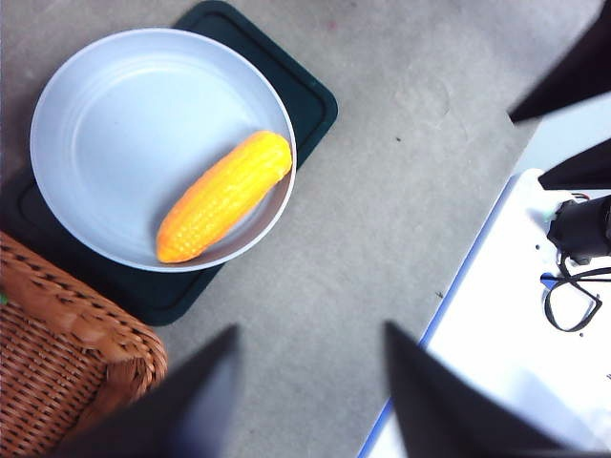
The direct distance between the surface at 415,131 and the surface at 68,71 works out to 32.4 centimeters.
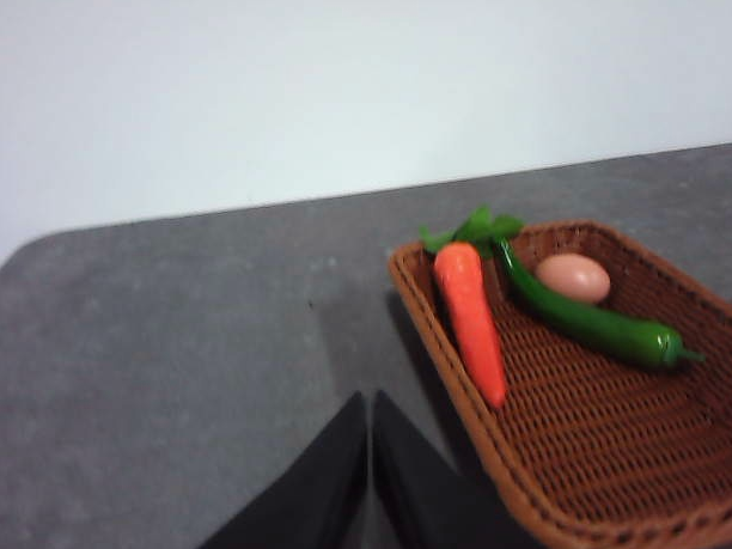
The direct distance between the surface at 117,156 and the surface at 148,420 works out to 43.7 centimeters.
